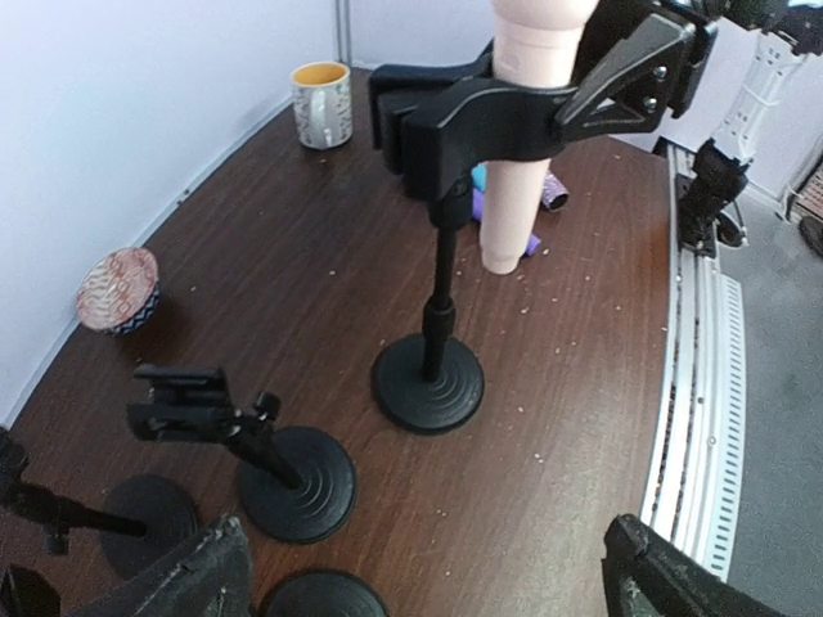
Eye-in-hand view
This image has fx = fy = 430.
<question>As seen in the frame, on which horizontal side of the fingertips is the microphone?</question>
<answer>right</answer>
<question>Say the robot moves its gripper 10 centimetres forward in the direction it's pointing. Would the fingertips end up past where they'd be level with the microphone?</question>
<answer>no</answer>
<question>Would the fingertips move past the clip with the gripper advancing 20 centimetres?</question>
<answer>yes</answer>
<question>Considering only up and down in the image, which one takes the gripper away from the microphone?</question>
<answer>down</answer>
